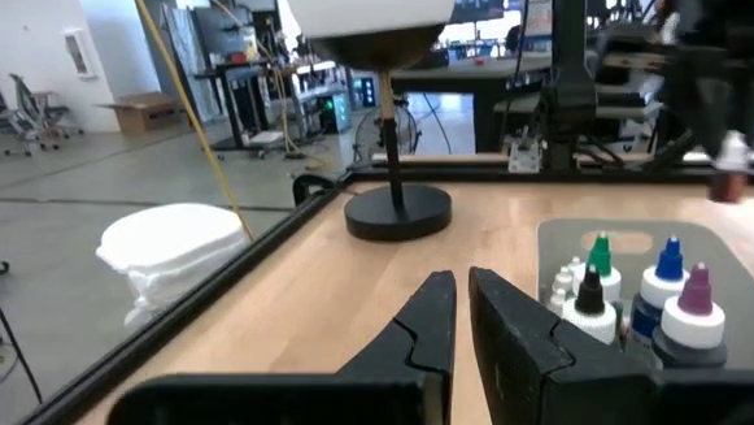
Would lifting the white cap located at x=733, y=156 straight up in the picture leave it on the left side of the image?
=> no
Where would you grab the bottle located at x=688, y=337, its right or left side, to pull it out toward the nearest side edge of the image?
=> right
